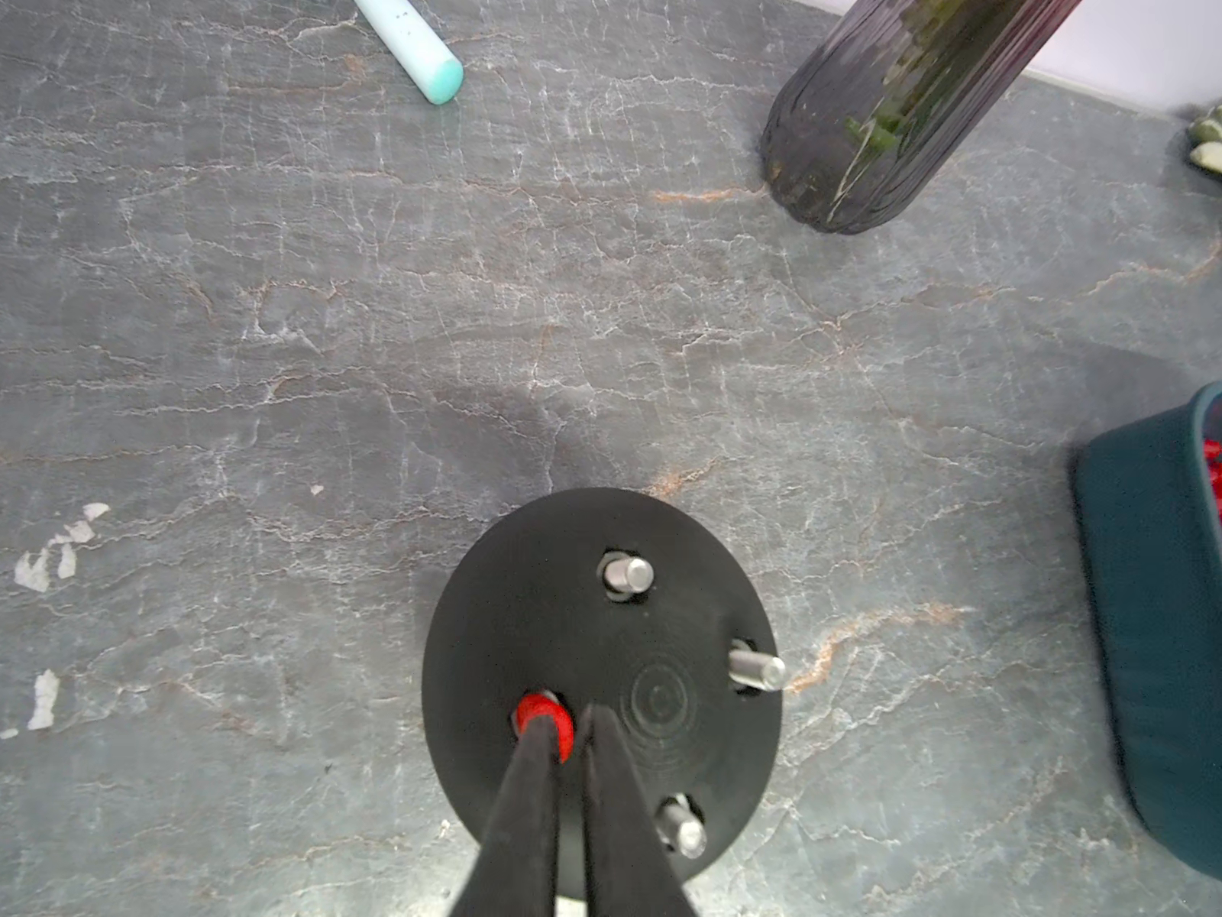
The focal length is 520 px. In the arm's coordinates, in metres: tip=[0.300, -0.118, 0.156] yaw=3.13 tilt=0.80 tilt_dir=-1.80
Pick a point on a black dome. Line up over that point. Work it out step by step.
Black dome: pixel (653, 636)
Spot straight below the gripper: (487, 674)
Gap right in the image ≈ 0.030 m
Gap up in the image ≈ 0.017 m
Image right, in the arm's axes = (cos(yaw), sin(yaw)) = (cos(3.13), sin(3.13)) = (-1.000, 0.012)
Image up, in the arm's axes = (-sin(yaw), cos(yaw)) = (-0.012, -1.000)
Move = gap right · image right + gap up · image up = 0.030 · (-1.000, 0.012) + 0.017 · (-0.012, -1.000) = (-0.030, -0.017) m
Target = tip + move = (0.300, -0.118) + (-0.030, -0.017) = (0.270, -0.135) m
Length of the move = √((-0.030)² + (-0.017)²) = 0.034 m
Lined up to begin with (within 0.02 m)? 0.034 ≥ 0.02, so no
